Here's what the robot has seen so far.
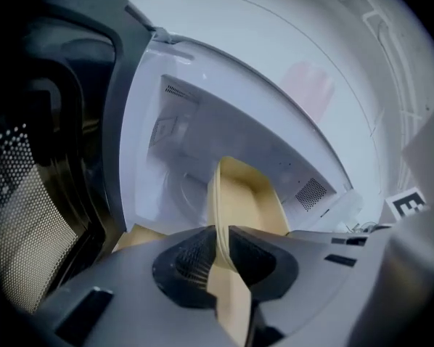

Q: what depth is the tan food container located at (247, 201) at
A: 0.187 m
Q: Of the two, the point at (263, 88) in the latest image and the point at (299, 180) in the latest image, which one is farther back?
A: the point at (299, 180) in the latest image
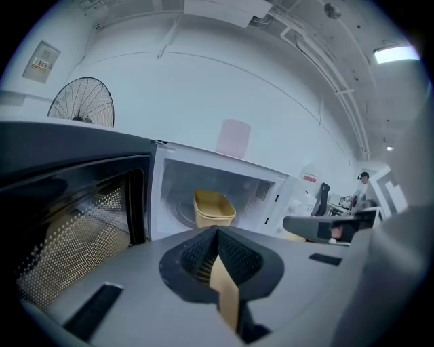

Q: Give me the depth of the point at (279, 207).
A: 0.280 m
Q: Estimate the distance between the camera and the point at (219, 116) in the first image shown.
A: 0.309 m
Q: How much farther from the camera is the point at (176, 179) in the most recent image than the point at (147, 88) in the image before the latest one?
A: 0.389 m
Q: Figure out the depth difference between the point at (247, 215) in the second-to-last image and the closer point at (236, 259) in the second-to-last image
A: 0.078 m
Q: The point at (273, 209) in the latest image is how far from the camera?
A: 0.296 m
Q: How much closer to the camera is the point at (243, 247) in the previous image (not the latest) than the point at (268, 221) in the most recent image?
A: 0.222 m
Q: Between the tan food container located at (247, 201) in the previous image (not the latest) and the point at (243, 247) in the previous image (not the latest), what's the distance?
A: 0.112 m
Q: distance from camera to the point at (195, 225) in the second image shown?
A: 0.283 m
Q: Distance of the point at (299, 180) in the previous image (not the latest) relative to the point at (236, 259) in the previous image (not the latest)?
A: 0.236 m
